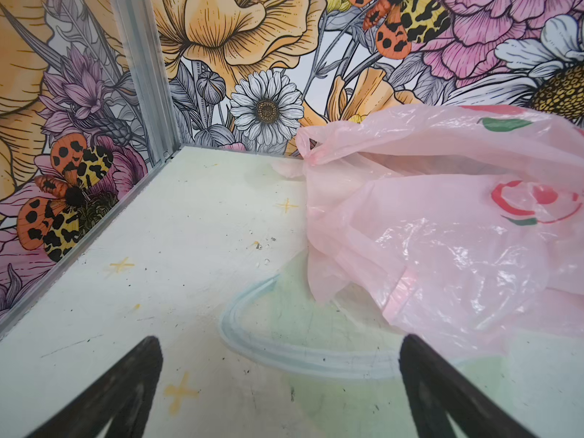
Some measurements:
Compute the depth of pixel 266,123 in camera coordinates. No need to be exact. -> 0.43 m
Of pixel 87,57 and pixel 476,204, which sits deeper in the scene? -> pixel 87,57
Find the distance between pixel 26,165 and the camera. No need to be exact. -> 0.24 m
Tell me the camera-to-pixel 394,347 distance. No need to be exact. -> 0.21 m
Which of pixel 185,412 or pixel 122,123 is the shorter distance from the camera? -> pixel 185,412
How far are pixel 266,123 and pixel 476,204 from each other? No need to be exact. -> 0.34 m
